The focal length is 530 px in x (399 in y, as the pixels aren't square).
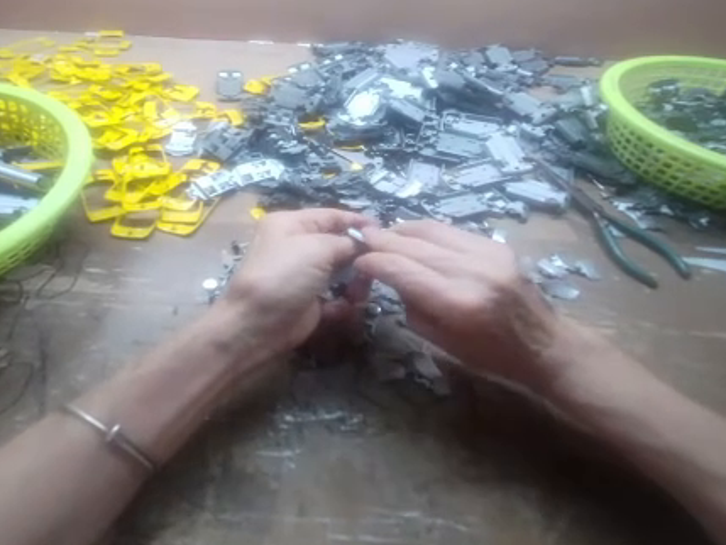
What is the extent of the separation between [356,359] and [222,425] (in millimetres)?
83

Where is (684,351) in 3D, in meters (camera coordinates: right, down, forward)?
(0.186, 0.054, 0.380)

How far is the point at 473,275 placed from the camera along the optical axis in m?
0.254

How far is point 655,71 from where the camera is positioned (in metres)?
0.492

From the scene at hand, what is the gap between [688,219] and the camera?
0.456m

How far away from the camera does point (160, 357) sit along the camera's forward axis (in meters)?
0.246

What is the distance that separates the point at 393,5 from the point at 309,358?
0.527 meters

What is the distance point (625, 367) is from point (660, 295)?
0.487 feet

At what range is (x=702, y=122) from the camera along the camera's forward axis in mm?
497

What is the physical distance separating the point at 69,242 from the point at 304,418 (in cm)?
21.0

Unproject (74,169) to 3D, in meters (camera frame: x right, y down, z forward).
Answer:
(-0.174, -0.076, 0.292)

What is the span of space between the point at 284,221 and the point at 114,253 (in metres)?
0.145

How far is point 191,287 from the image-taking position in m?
0.350

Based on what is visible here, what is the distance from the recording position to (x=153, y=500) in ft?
0.926

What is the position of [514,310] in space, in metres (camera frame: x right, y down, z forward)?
(0.064, 0.019, 0.261)

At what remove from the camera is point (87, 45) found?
50.0cm

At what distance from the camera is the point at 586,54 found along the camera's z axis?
63.2cm
